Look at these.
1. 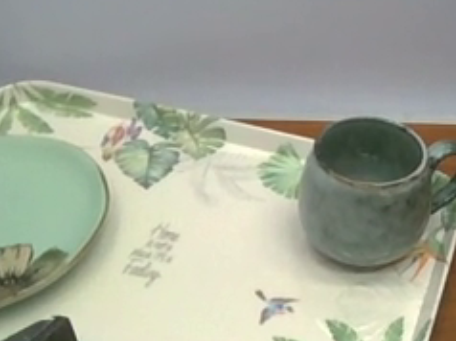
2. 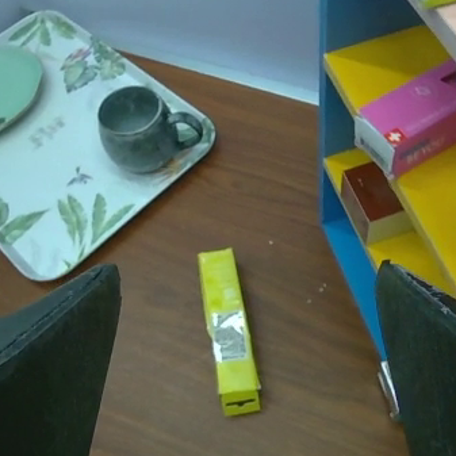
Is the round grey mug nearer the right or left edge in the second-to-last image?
Right
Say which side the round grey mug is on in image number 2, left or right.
Left
